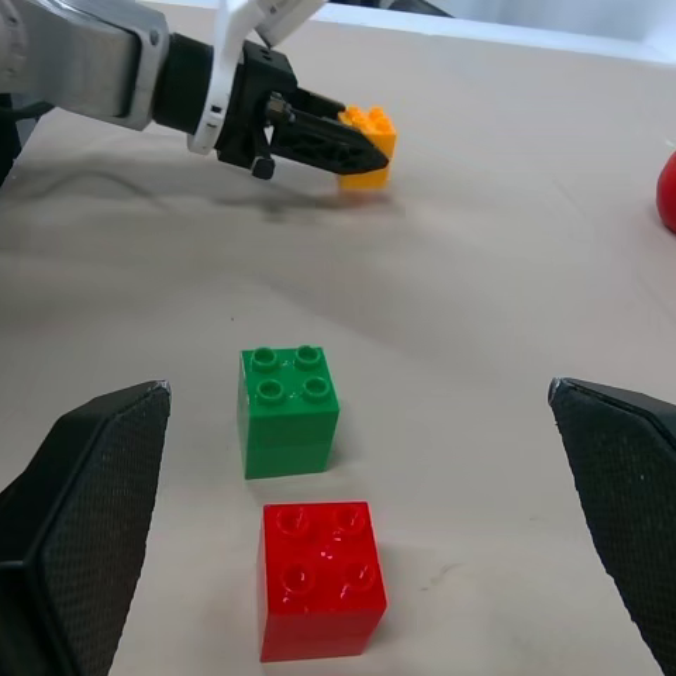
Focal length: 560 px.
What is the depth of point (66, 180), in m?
0.328
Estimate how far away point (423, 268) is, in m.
0.311
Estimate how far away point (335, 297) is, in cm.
28.2
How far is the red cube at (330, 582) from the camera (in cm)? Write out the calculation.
True span: about 3.2 cm
Opposite edges: (265, 582), (382, 582)
Apparent span = 382 - 265 = 117 px
Depth = focal length * true span / apparent span = 560 * 3.2 / 117 = 15.3 cm
